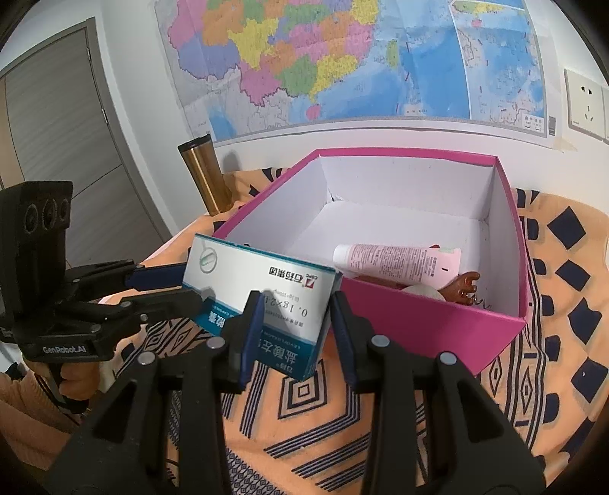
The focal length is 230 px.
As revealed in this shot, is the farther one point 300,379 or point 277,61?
point 277,61

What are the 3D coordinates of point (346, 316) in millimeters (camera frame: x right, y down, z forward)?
(21, 33, 93)

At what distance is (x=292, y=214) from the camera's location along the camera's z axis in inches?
14.01

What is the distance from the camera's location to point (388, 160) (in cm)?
31.3

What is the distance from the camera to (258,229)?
304mm

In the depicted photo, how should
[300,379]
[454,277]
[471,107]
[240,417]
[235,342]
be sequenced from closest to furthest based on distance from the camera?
1. [235,342]
2. [300,379]
3. [240,417]
4. [454,277]
5. [471,107]

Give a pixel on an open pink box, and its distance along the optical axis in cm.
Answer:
[426, 324], 12.8 cm

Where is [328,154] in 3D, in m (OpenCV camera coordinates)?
(0.055, -0.140, 0.369)

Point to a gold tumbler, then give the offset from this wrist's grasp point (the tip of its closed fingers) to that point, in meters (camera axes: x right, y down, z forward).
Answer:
(205, 175), offset (-0.209, -0.183, 0.373)

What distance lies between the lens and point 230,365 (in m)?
0.069

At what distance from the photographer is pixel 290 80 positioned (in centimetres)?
37.1

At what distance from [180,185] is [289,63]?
33.00 inches

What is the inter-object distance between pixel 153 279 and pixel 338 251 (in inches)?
7.99

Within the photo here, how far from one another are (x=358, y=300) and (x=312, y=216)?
25.7cm

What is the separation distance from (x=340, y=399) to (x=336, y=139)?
40.1cm

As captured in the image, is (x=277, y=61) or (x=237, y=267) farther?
(x=277, y=61)

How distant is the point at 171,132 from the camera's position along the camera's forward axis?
2.504ft

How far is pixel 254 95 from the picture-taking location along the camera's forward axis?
0.443m

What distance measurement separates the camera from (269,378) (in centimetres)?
20.4

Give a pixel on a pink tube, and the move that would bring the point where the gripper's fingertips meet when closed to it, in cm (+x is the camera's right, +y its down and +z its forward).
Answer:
(395,262), offset (10.5, -1.1, 10.1)
